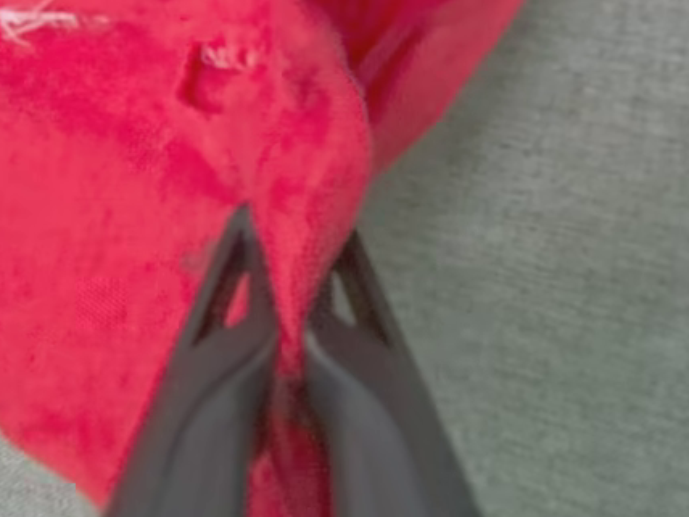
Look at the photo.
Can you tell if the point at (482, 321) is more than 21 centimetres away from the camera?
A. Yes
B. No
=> B
